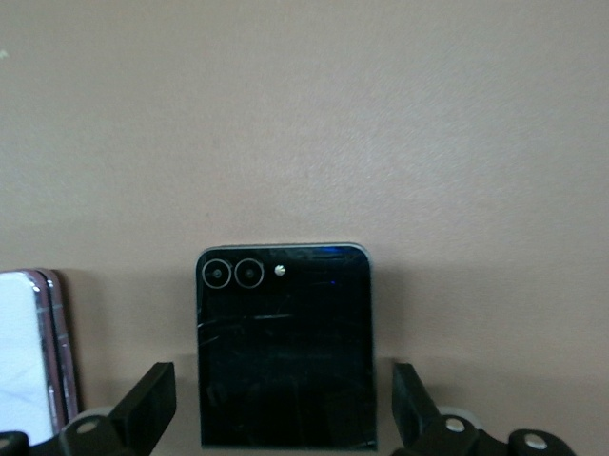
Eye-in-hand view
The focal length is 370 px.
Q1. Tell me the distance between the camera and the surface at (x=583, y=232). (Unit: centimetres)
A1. 14.6

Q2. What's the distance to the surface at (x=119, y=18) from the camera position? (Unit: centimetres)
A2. 16.1

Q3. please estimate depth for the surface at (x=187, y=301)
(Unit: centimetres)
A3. 16.2

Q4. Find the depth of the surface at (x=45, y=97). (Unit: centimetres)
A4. 16.6

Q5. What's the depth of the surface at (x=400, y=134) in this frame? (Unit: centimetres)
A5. 15.2

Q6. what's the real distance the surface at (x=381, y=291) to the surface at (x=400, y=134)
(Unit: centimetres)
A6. 6.6

